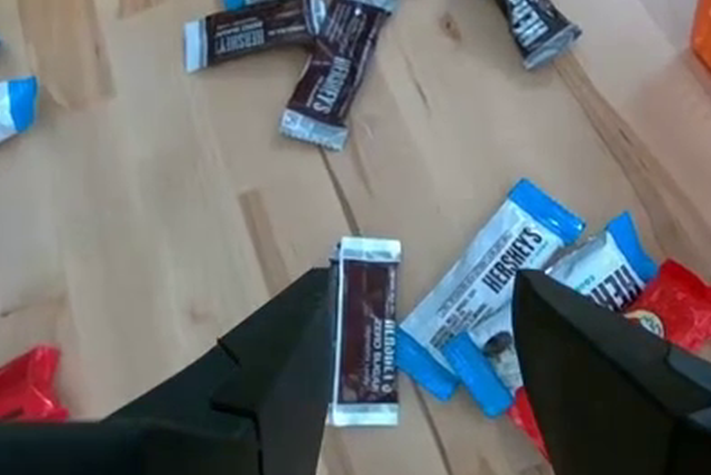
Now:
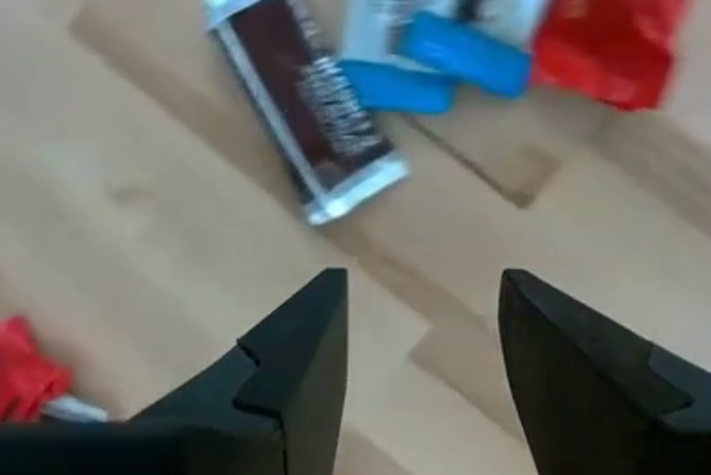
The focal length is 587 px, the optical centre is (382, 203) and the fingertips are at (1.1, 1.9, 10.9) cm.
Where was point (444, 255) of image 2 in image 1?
out of view
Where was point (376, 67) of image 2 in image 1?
[418, 346]
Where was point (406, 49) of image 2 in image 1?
[443, 348]
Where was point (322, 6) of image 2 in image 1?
[406, 289]
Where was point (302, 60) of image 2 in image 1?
[377, 314]
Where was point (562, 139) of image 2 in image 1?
[504, 463]
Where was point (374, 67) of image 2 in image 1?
[417, 346]
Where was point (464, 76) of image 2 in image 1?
[467, 386]
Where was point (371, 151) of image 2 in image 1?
[383, 396]
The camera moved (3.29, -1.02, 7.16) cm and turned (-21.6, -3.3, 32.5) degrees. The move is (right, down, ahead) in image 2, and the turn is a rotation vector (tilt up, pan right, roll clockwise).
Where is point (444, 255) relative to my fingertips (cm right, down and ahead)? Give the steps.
Match in image 1: out of view, so can't triangulate
Depth by eye ~ 17.5 cm
Right of the camera = (x - centre x) * depth / focal length = (444 - 382) * 17.5 / 587 = 1.8 cm
Down from the camera = (y - centre y) * depth / focal length = (255 - 203) * 17.5 / 587 = 1.6 cm
From the fingertips = (right, down, depth) - fingertips = (1.8, 1.6, 17.5) - (1.1, 1.9, 10.9) = (0.7, -0.3, 6.6) cm
Between the fingers? no
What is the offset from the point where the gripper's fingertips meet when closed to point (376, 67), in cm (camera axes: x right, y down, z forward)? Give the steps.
Match in image 1: (418, 346)
Lens distortion: small
Corrected for the turn = (418, 346) rotated by (21.6, 3.3, -32.5) degrees = (460, 82)
Shift in x = 460 - 376 = 84 px
Pixels from centre = 460 - 382 = 78 px
Depth = (focal length * move right - pixels from centre * move ahead) / shift = (587 * 3.29 - 78 * 7.16) / 84 = (1931.23 - 558.48) / 84 = 1372.75 / 84 = 16.3 cm
Right of the camera = (x - centre x) * depth / focal length = (376 - 382) * 16.3 / 587 = -0.2 cm
Down from the camera = (y - centre y) * depth / focal length = (67 - 203) * 16.3 / 587 = -3.8 cm
From the fingertips = (right, down, depth) - fingertips = (-0.2, -3.8, 16.3) - (1.1, 1.9, 10.9) = (-1.3, -5.7, 5.4) cm
Between the fingers? no
